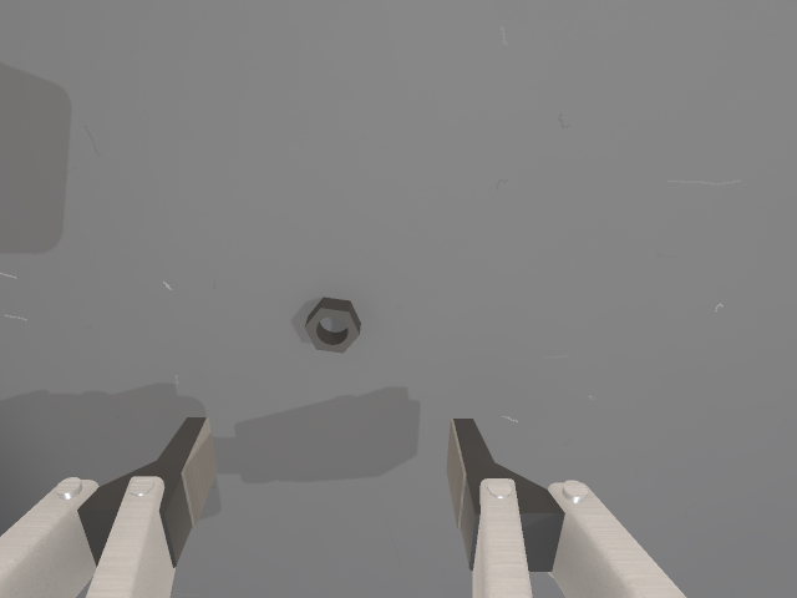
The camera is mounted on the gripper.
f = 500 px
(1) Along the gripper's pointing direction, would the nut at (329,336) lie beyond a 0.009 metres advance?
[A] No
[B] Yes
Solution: B
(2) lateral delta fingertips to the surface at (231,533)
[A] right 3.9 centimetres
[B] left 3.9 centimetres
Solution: B
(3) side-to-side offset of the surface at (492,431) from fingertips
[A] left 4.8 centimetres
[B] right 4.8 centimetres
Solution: B
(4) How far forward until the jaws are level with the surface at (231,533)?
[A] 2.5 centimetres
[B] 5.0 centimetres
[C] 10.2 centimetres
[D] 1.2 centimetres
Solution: A
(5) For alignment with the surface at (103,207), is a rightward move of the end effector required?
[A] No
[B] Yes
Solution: A
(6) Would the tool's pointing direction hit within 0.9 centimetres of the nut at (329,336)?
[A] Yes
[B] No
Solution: B
